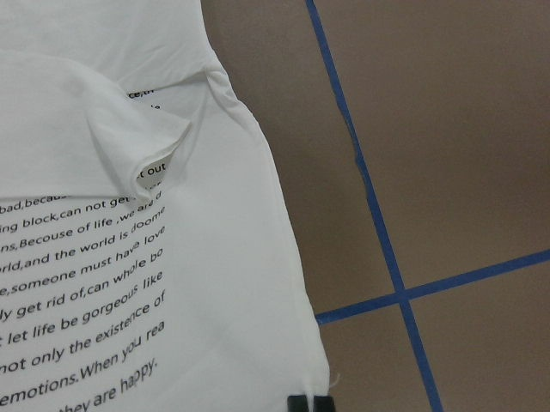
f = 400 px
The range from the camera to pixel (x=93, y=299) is 323 mm.
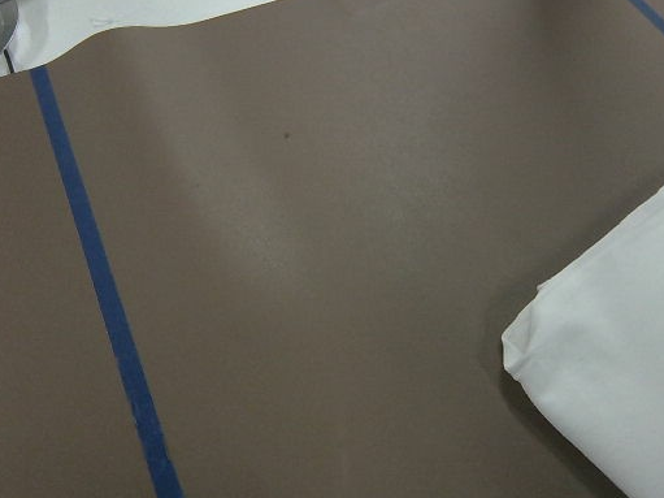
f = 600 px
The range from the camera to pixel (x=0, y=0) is 557 mm.
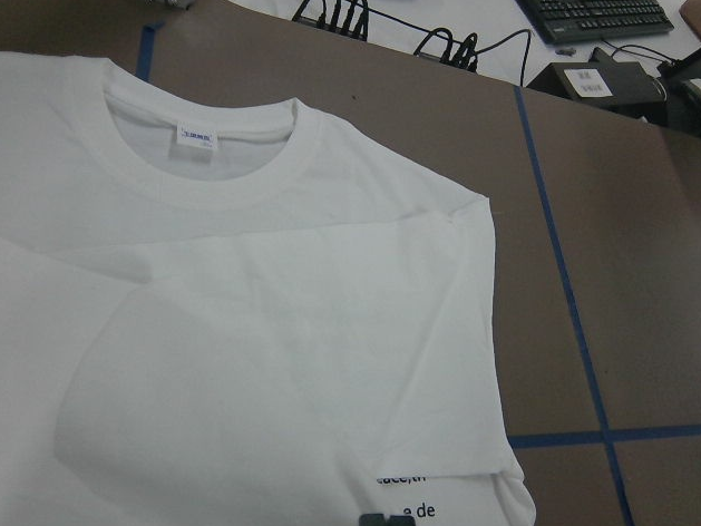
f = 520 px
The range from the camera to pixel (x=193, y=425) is 312 mm.
